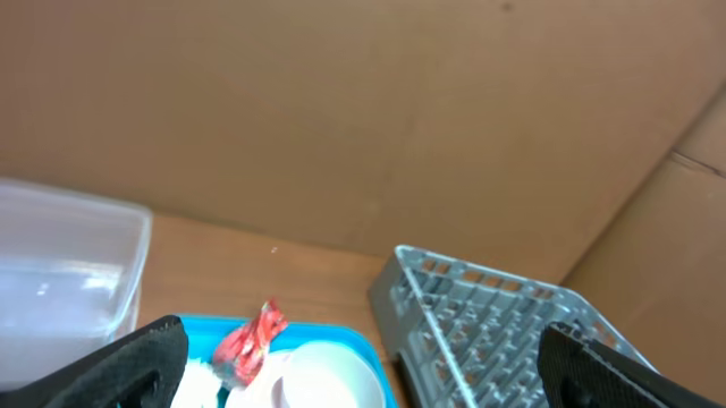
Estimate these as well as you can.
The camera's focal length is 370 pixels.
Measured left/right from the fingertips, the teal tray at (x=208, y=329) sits 190 mm left.
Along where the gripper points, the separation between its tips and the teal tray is 263 mm.
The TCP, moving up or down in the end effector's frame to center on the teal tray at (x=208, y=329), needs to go 259 mm down.
